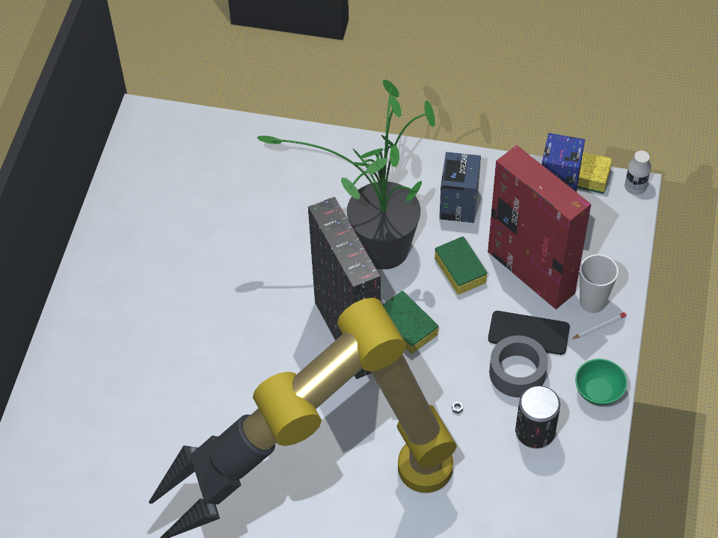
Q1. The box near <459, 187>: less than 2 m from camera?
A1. nope

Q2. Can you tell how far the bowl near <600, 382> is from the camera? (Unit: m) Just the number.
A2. 2.94

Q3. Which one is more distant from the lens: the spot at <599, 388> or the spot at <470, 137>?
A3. spot at <470, 137>

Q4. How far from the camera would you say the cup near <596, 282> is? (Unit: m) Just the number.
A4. 3.03

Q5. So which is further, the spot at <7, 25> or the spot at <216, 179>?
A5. spot at <7, 25>

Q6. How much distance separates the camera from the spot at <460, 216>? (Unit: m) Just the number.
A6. 3.15

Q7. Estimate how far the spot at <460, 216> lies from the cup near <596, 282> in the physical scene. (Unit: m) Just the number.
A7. 0.31

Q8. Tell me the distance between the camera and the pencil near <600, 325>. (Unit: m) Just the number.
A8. 3.01

